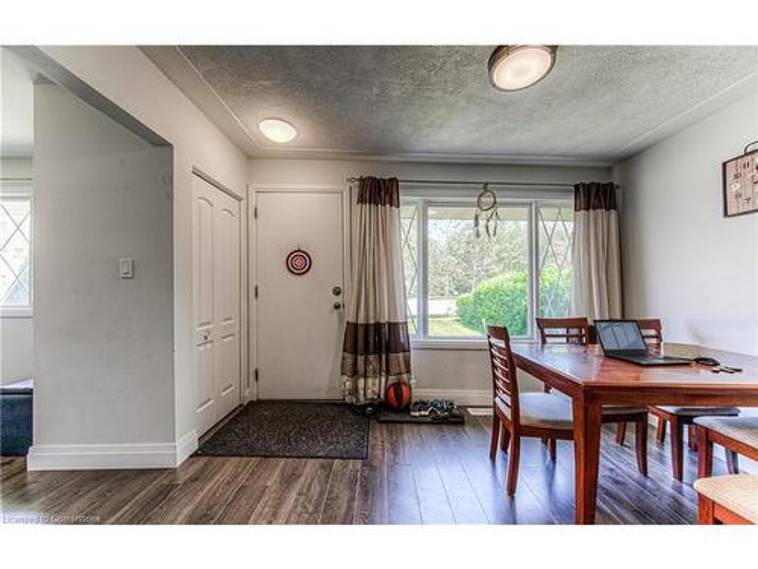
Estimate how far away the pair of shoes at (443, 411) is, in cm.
305.1
